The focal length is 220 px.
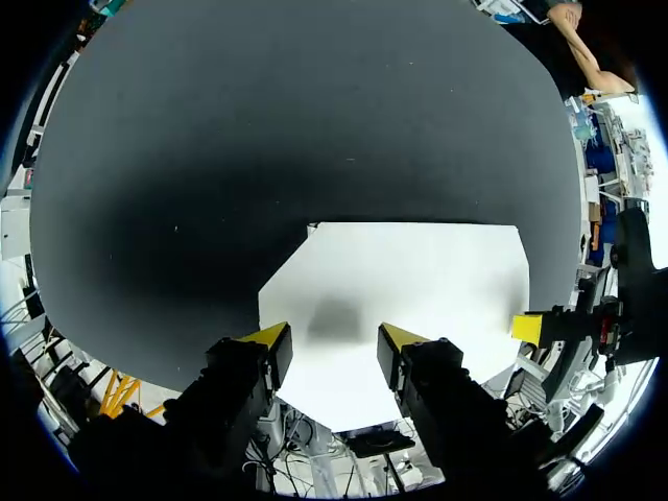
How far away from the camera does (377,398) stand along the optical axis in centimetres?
13.0

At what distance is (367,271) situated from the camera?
133mm

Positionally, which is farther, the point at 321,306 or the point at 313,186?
the point at 313,186

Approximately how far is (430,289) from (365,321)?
0.051 meters

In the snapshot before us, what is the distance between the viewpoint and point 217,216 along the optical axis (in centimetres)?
15.5

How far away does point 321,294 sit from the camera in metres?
0.127

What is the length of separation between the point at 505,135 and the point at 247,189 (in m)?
0.310

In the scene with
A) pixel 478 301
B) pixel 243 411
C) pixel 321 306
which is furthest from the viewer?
pixel 478 301

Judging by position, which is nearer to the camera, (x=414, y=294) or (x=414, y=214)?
(x=414, y=294)

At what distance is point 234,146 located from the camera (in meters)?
0.151

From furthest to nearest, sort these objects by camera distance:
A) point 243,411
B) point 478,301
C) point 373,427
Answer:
point 373,427
point 478,301
point 243,411

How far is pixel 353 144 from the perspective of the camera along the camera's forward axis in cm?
16.8

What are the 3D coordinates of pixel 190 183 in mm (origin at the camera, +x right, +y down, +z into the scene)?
(-119, -51, 147)

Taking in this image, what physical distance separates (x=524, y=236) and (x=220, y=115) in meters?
0.374

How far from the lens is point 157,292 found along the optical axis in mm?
150

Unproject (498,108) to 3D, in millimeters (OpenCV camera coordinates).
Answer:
(219, -186, 192)

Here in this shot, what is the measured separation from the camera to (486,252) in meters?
0.155

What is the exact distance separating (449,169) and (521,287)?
14.5 centimetres

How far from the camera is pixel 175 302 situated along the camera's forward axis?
0.508ft

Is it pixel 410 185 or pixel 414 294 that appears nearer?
pixel 414 294

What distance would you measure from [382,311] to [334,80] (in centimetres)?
19.3

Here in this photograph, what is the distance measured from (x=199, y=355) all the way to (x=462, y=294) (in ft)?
0.787

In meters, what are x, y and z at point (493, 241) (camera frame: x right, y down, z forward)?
(0.137, -0.003, 0.157)
